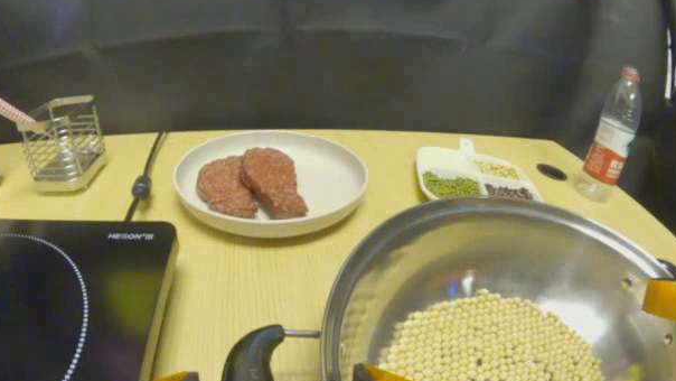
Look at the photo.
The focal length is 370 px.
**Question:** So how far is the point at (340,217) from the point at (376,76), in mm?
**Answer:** 378 mm

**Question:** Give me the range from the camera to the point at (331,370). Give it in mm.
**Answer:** 132 mm

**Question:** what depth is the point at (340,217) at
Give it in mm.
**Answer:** 355 mm

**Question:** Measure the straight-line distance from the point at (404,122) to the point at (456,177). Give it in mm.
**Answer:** 252 mm

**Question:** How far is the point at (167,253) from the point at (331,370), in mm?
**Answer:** 156 mm

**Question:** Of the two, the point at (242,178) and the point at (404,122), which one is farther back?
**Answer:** the point at (404,122)

